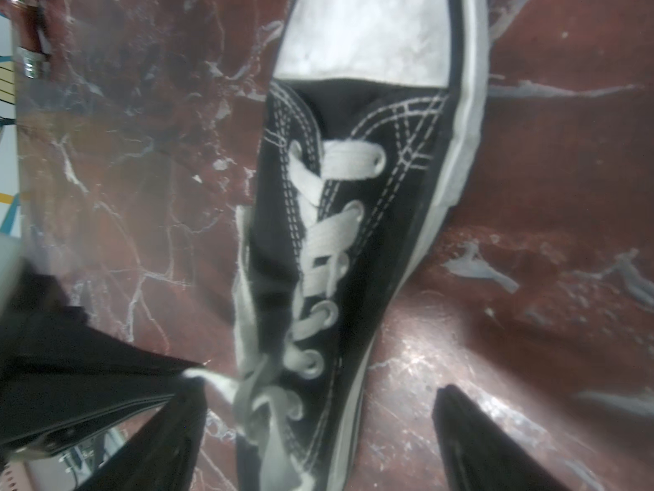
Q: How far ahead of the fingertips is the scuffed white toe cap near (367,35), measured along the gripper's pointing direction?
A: 3.6 centimetres.
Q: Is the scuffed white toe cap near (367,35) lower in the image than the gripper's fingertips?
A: No.
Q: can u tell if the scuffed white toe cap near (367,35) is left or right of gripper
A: For the scuffed white toe cap near (367,35), it's right.
